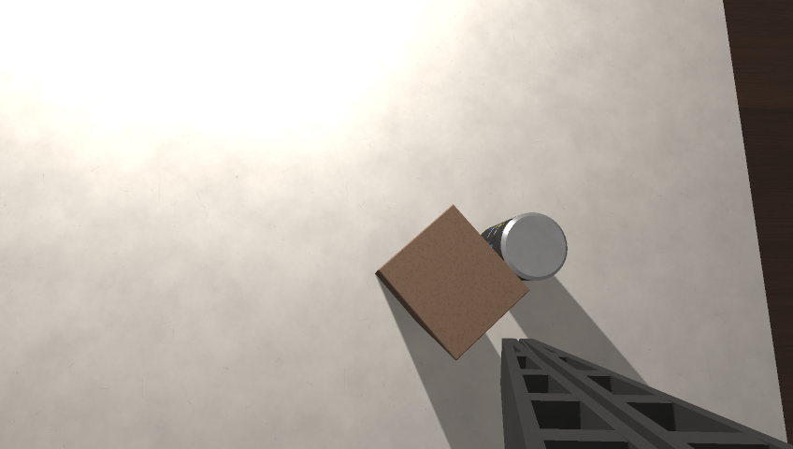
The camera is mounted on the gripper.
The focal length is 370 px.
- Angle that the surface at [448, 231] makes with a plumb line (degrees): 90
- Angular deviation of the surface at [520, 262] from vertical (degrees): 90
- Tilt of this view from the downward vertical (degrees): 9
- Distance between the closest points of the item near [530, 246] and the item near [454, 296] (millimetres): 39
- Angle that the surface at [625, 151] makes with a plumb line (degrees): 90
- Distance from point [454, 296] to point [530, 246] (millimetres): 174
